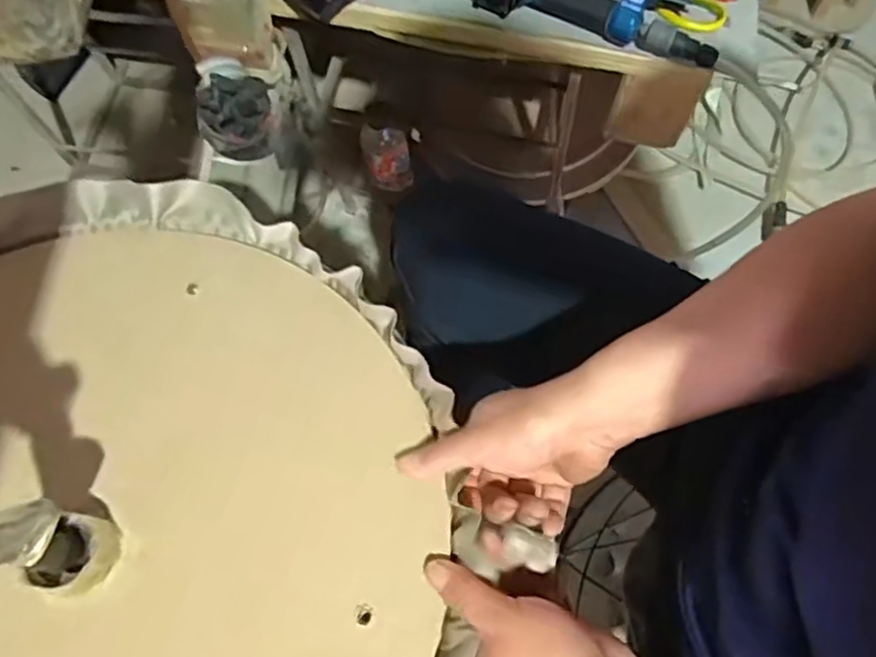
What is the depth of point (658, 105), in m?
0.78
